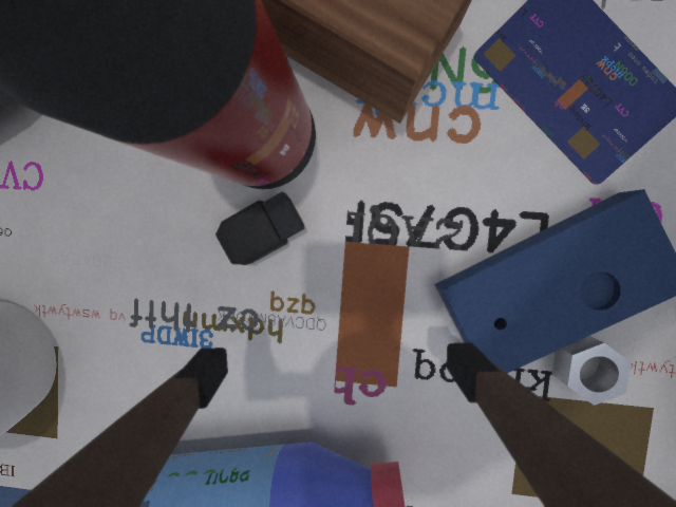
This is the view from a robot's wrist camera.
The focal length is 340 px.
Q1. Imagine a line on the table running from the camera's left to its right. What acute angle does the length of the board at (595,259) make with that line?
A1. roughly 28 degrees

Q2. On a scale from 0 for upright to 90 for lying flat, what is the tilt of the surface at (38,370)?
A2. roughly 11 degrees

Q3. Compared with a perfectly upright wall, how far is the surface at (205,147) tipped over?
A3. roughly 0 degrees

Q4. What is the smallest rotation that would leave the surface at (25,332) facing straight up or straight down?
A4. roughly 78 degrees

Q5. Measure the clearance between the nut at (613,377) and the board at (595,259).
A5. roughly 0.006 metres

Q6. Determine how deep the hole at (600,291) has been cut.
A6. roughly 0.004 metres

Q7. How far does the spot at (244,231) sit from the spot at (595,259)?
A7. roughly 0.158 metres

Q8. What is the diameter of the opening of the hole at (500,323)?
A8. roughly 0.006 metres

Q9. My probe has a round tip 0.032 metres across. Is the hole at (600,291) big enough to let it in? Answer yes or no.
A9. no

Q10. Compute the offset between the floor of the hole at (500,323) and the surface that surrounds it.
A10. roughly 0.010 metres

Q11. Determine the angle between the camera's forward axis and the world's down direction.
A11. roughly 6 degrees

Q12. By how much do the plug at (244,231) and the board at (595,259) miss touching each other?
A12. roughly 0.070 metres

